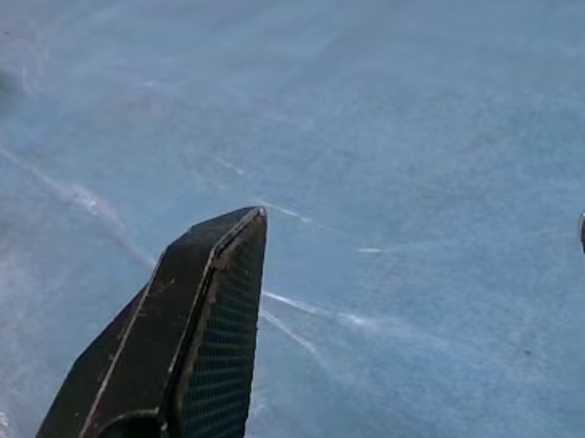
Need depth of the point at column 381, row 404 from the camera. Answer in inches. 5.9 in or so.
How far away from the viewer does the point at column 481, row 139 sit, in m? About 0.206 m.
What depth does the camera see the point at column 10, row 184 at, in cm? The point at column 10, row 184 sits about 26.9 cm away.
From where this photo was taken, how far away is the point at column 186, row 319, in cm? It's 7.1 cm away.
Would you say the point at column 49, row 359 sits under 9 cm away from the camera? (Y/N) N
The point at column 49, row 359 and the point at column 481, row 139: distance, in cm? Roughly 14.8 cm.
